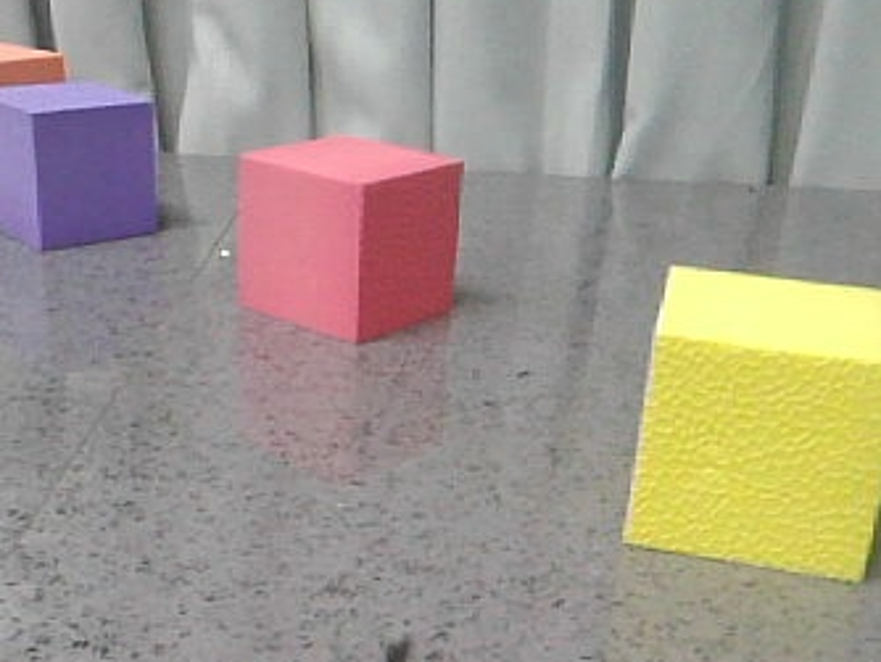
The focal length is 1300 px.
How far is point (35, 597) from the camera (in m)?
0.31
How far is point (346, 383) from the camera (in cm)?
44.5
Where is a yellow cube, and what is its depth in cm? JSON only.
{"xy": [779, 378], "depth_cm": 31.5}
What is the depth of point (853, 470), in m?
0.32
